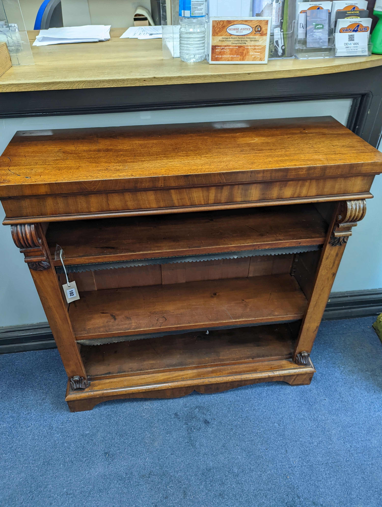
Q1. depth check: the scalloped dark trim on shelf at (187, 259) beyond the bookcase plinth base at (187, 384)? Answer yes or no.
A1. no

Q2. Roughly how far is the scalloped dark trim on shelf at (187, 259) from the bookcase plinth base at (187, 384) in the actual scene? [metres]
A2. approx. 0.524 metres

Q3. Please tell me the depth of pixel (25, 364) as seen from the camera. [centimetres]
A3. approx. 191.1 centimetres

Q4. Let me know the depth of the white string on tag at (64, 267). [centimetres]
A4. approx. 137.1 centimetres

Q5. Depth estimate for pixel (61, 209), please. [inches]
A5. approx. 49.2 inches

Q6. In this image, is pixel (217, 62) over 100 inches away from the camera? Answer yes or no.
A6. no

